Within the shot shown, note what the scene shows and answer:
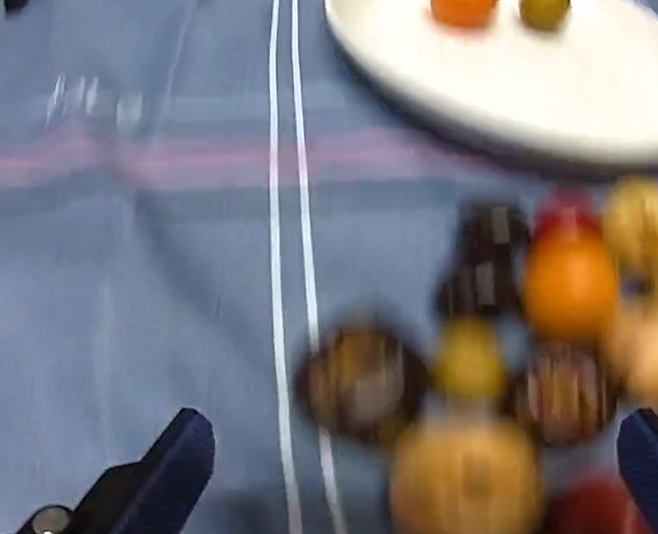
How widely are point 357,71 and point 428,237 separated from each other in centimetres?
12.0

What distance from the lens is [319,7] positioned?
333mm

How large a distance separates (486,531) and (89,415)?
134mm

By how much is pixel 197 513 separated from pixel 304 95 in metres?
0.208

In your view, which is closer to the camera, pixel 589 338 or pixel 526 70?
pixel 589 338

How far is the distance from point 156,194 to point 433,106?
131 mm

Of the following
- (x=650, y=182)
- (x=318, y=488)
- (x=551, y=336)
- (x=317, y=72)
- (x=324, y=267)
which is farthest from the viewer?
(x=317, y=72)

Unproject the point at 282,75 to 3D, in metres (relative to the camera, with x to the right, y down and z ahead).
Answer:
(-0.028, -0.106, 0.282)

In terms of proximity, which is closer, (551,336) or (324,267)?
(551,336)

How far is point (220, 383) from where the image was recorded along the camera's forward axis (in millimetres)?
172

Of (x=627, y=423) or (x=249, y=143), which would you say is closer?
(x=627, y=423)

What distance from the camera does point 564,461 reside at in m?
0.160

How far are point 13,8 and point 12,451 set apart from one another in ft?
1.235

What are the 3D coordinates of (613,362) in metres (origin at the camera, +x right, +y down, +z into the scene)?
(0.096, 0.033, 0.159)

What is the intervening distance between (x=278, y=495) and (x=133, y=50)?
0.273 meters

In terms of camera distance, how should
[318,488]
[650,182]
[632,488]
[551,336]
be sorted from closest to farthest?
[632,488] → [318,488] → [551,336] → [650,182]

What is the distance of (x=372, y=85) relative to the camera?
0.275 metres

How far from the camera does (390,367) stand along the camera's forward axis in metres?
0.161

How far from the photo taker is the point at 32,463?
6.11 inches

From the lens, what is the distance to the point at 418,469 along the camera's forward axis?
138mm

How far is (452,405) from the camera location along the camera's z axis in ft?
0.566

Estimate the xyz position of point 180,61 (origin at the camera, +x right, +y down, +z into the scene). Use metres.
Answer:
(-0.091, -0.120, 0.288)

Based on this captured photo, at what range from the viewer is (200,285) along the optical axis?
20.0cm
